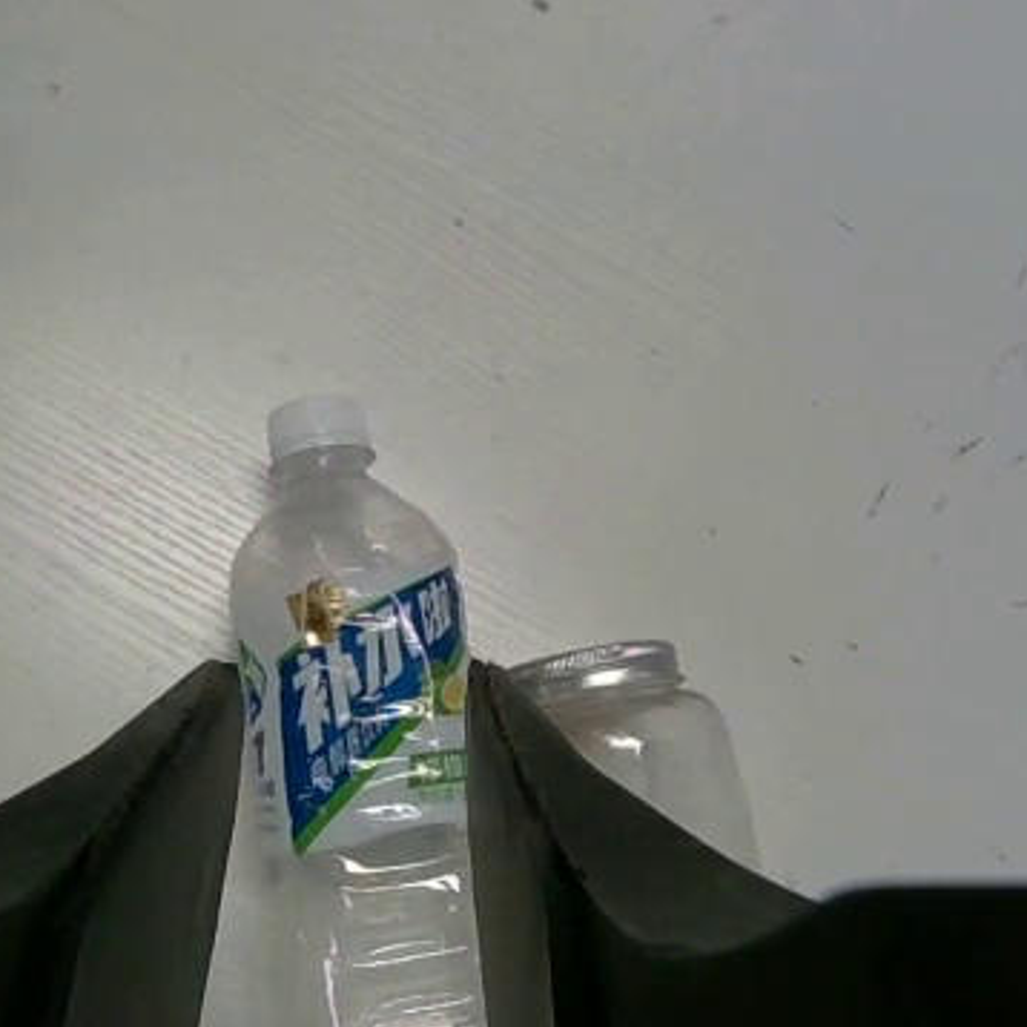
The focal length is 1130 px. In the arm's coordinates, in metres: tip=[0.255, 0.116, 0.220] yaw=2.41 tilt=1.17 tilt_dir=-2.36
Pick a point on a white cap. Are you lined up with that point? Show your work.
White cap: at (319, 420)
Spot straight below the gripper: (299, 781)
Error right in the picture ≈ 0.003 m
Error up in the picture ≈ 0.106 m
Picture right, in the arm's axes = (cos(yaw), sin(yaw)) = (cos(2.41), sin(2.41)) = (-0.744, 0.668)
Picture up, in the arm's axes = (-sin(yaw), cos(yaw)) = (-0.668, -0.744)
Move = error right · picture right + error up · picture up = 0.003 · (-0.744, 0.668) + 0.106 · (-0.668, -0.744) = (-0.073, -0.077) m
Goal = tip + move = (0.255, 0.116) + (-0.073, -0.077) = (0.182, 0.039) m
Length of the move = √((-0.073)² + (-0.077)²) = 0.106 m
Lined up (within 0.02 m)? 0.106 ≥ 0.02, so no
